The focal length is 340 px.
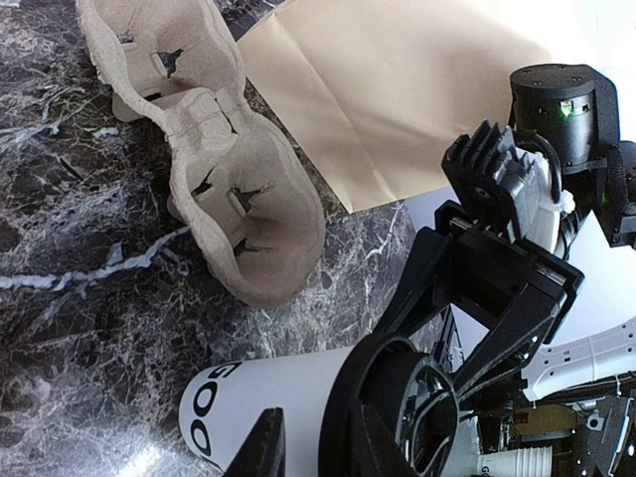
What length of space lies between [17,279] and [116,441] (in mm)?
89

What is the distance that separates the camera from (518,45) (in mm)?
188

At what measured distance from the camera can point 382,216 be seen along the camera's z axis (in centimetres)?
43.8

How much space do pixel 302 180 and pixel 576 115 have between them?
17.9cm

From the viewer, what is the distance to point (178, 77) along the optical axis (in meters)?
0.20

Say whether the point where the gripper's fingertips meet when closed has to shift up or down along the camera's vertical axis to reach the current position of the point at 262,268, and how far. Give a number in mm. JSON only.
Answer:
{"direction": "up", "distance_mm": 37}

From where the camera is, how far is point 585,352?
321mm

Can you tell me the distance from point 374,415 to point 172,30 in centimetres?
23.7

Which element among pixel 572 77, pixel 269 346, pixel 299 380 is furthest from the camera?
pixel 269 346

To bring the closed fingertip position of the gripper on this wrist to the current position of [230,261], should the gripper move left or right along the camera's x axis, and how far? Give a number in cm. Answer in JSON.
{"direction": "left", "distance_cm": 4.0}

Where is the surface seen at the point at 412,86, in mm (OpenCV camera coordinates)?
(81, -120, 242)

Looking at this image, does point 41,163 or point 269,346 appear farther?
point 269,346

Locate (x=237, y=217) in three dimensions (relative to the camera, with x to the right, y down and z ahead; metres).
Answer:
(-0.049, -0.015, 0.226)

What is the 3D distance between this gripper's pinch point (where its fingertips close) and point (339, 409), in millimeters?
12

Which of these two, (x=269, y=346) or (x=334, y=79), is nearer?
(x=269, y=346)

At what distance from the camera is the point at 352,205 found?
355mm

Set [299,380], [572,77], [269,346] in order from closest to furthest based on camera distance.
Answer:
1. [299,380]
2. [572,77]
3. [269,346]

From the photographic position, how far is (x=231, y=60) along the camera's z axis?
7.56 inches

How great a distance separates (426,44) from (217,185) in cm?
18.2

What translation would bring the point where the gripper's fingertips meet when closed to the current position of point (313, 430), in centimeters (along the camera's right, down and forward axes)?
(-0.1, 1.1, 1.1)

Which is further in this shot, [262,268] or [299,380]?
[262,268]

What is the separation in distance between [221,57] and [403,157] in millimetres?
180

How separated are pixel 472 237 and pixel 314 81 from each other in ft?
0.58

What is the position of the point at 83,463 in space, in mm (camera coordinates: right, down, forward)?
(-104, 103, 109)

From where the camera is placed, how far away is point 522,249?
0.16 meters

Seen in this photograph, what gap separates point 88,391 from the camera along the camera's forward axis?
0.12m

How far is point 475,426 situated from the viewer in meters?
0.69
